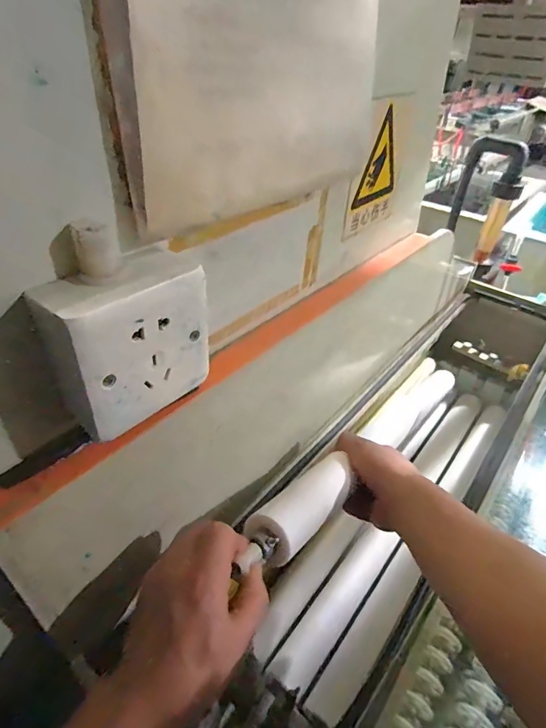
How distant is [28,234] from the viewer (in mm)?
231

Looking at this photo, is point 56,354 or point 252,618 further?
point 252,618

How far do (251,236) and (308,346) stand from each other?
5.87 inches

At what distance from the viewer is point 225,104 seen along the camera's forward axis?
23.8cm

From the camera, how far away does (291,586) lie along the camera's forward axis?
0.571 metres

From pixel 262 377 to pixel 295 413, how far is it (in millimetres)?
121

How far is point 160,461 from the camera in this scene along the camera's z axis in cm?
31.2

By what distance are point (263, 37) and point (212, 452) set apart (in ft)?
0.969

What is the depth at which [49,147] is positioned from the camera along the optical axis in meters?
0.213

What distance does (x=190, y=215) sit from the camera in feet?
0.837

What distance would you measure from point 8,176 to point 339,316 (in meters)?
0.338

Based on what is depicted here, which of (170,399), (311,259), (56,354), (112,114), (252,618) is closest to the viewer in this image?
(112,114)

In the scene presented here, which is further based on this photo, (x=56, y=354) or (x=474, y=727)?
(x=474, y=727)

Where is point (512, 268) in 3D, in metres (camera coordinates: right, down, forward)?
(1.173, -0.467, 2.046)

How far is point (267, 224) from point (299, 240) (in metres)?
0.060

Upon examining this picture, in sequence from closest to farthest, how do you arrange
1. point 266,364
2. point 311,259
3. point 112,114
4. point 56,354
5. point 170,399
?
point 112,114, point 56,354, point 170,399, point 266,364, point 311,259

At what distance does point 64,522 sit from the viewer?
10.21 inches

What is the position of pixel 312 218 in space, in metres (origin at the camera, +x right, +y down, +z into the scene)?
(0.037, -0.136, 0.389)

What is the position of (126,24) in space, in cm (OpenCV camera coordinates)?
(-6.6, -15.2, 18.7)

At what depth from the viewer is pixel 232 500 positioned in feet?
1.469

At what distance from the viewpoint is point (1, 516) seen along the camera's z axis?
22.6 cm

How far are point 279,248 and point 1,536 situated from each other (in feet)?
0.937

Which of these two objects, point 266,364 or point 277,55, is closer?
point 277,55
